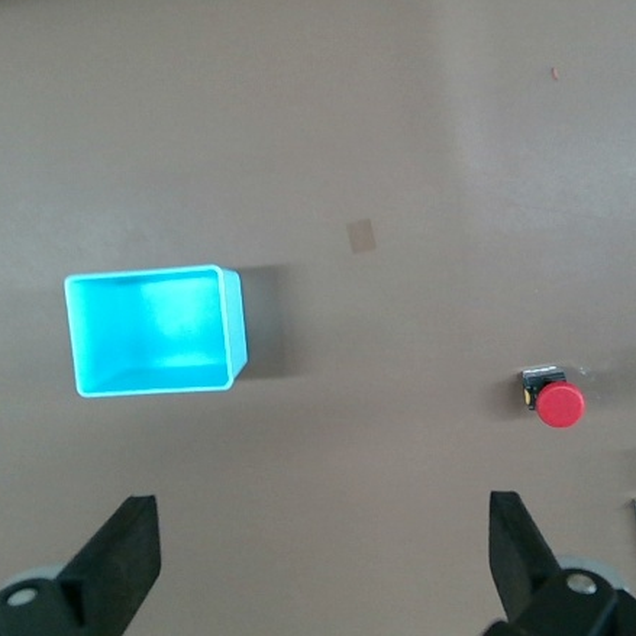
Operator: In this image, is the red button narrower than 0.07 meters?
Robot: Yes
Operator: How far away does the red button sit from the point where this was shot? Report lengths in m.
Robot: 0.454 meters.
